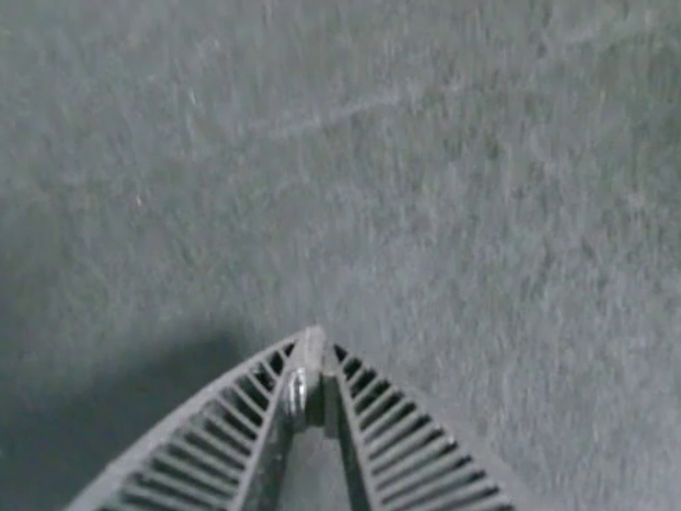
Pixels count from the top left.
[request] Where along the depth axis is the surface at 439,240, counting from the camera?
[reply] 16 cm.
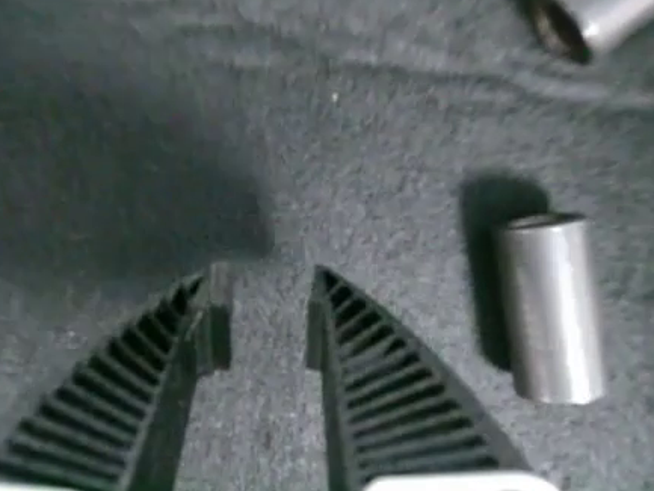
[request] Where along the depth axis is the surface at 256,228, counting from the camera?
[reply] 14 cm.
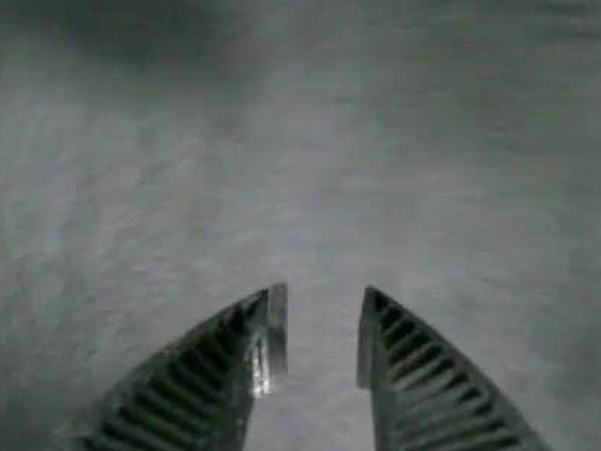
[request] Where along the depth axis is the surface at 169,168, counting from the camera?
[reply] 17 cm.
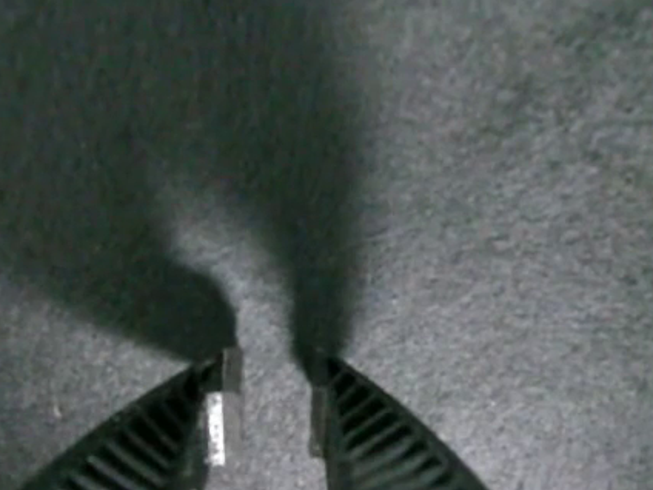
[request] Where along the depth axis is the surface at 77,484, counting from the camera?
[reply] 9 cm.
